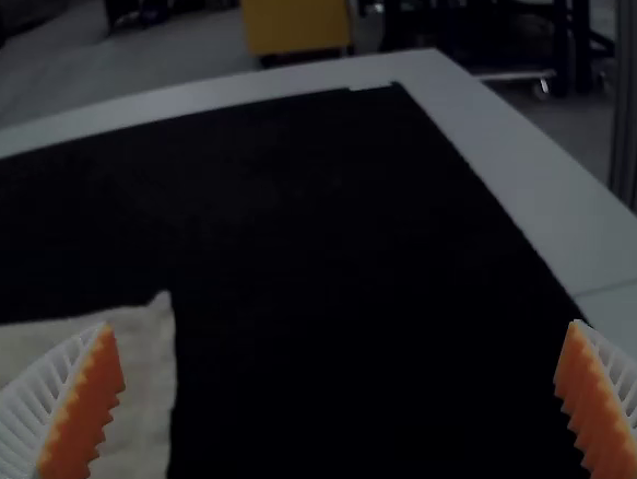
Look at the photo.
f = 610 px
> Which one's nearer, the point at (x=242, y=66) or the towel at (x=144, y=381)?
towel at (x=144, y=381)
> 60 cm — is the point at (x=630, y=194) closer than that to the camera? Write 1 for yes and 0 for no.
0
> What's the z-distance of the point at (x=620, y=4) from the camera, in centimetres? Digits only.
83.8
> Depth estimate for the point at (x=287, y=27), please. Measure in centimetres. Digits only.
396.3
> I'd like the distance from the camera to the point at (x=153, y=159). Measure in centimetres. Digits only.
74.0
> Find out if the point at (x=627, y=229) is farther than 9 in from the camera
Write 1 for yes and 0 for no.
1
